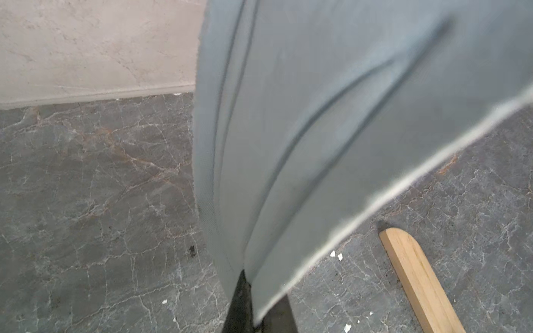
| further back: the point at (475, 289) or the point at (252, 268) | point at (475, 289) |
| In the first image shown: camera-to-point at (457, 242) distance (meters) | 0.28 |
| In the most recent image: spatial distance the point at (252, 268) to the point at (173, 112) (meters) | 0.25 |
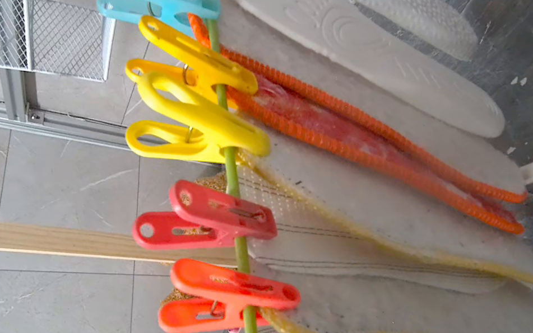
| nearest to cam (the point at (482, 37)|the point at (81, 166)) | point at (482, 37) |
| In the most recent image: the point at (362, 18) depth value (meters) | 0.25 |
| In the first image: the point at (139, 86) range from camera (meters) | 0.29 |
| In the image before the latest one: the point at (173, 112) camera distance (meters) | 0.28 |
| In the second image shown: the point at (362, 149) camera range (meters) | 0.20 |
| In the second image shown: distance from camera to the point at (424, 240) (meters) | 0.18 |
